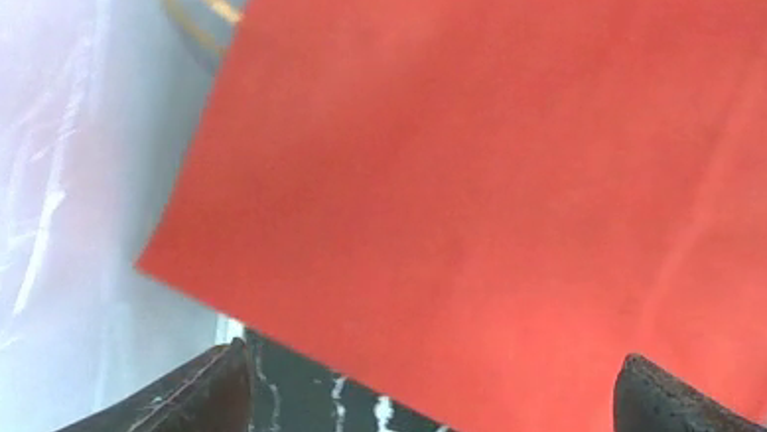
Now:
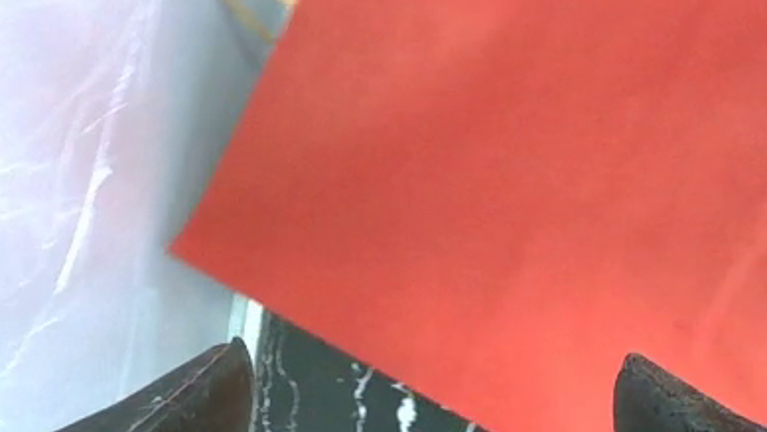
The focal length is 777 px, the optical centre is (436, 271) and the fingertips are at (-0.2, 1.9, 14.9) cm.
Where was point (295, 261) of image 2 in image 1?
[257, 269]
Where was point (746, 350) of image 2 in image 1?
[689, 330]
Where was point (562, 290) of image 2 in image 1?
[509, 283]
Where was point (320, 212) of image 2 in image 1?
[276, 221]
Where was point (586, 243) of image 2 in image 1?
[530, 235]
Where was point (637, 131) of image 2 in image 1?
[573, 120]
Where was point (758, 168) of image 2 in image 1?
[692, 150]
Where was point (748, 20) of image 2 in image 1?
[676, 4]
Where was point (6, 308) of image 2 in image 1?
out of view
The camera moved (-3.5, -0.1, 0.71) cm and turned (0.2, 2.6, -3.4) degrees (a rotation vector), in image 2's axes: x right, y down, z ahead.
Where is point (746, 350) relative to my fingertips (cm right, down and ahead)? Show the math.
Same point in image 1: (689, 330)
Lens distortion: small
With the camera's turn undone = (689, 330) rotated by (-0.2, -2.6, 3.4) degrees = (647, 346)
Disparity in x = 647 - 746 = -99 px
Pixels from centre = 647 - 436 = 211 px
Depth = (focal length · move right - pixels from centre · move ahead) / disparity = (777 · (-3.5) - 211 · 0.71) / (-99) = (-2719.5 - 149.81) / (-99) = -2869.31 / (-99) = 29.0 cm
Right of the camera = (x - centre x) · depth / focal length = (746 - 436) · 29.0 / 777 = 11.6 cm
Down from the camera = (y - centre y) · depth / focal length = (350 - 271) · 29.0 / 777 = 2.9 cm
From the fingertips = (right, down, depth) - fingertips = (11.6, 2.9, 29.0) - (-0.2, 1.9, 14.9) = (11.8, 1.0, 14.1) cm
Would closing now pinch that exact spot? no
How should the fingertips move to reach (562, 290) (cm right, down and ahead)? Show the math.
Same point in image 1: (509, 283)
Lens distortion: small
With the camera's turn undone = (509, 283) rotated by (-0.2, -2.6, 3.4) degrees = (473, 289)
Disparity in x = 473 - 562 = -89 px
Pixels from centre = 473 - 436 = 37 px
Depth = (focal length · move right - pixels from centre · move ahead) / disparity = (777 · (-3.5) - 37 · 0.71) / (-89) = (-2719.5 - 26.27) / (-89) = -2745.77 / (-89) = 30.9 cm
Right of the camera = (x - centre x) · depth / focal length = (562 - 436) · 30.9 / 777 = 5.0 cm
Down from the camera = (y - centre y) · depth / focal length = (290 - 271) · 30.9 / 777 = 0.8 cm
From the fingertips = (right, down, depth) - fingertips = (5.0, 0.8, 30.9) - (-0.2, 1.9, 14.9) = (5.2, -1.1, 16.0) cm
Would closing now pinch that exact spot? no
